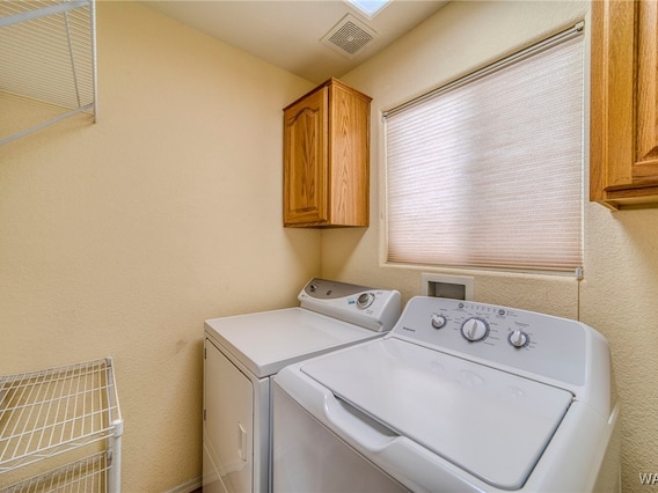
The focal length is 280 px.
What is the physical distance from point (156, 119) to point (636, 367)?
219cm

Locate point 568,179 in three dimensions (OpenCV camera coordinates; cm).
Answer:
(88, -24, 101)

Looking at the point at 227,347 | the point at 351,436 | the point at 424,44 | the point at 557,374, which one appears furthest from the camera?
the point at 424,44

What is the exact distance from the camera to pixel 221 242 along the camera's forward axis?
163cm

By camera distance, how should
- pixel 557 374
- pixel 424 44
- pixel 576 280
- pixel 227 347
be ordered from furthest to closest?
pixel 424 44, pixel 227 347, pixel 576 280, pixel 557 374

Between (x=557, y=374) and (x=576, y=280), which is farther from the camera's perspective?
(x=576, y=280)

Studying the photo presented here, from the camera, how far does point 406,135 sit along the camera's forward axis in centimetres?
157

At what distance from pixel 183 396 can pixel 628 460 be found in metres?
1.84

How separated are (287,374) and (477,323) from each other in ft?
2.25

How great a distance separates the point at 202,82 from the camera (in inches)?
61.7

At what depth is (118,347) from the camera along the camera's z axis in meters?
1.33

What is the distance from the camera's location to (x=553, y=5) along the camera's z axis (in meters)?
1.03

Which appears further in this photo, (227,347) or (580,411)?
(227,347)

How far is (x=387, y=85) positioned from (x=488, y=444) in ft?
5.73

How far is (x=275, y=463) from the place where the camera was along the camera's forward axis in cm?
87

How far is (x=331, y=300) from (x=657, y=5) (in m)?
1.49

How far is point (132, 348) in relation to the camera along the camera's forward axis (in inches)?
53.7

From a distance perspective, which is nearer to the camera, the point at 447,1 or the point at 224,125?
the point at 447,1

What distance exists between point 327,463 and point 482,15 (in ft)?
5.86

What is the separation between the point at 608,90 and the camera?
0.66 m

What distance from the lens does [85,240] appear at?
1263 millimetres

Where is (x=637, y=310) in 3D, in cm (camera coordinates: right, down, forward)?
(97, 20, 86)

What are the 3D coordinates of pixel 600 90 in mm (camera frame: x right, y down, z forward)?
(670, -385, 675)
